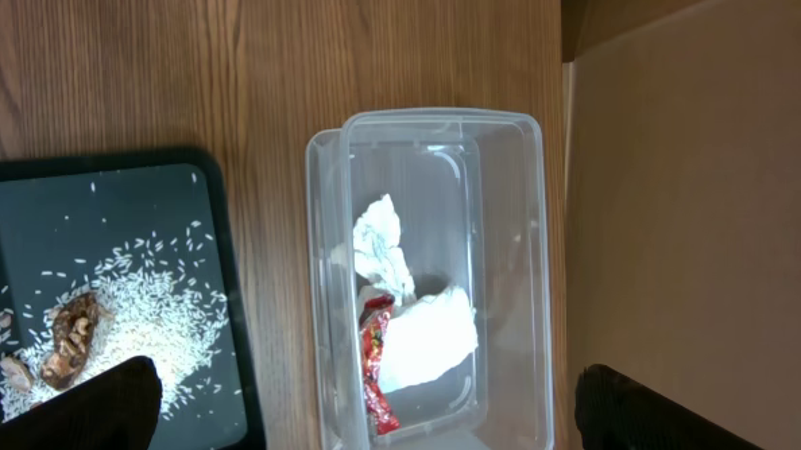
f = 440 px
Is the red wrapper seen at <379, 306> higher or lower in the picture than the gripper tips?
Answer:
higher
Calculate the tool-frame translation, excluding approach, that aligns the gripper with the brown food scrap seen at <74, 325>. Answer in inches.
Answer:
left: 8.6 inches and down: 5.2 inches
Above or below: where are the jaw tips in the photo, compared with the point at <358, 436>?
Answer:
above
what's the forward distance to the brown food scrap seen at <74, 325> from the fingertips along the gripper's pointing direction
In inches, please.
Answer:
7.2 inches
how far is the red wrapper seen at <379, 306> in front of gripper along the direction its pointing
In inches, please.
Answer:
9.4 inches
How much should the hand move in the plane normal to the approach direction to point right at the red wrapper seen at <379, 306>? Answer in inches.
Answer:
right: 0.3 inches and down: 6.1 inches
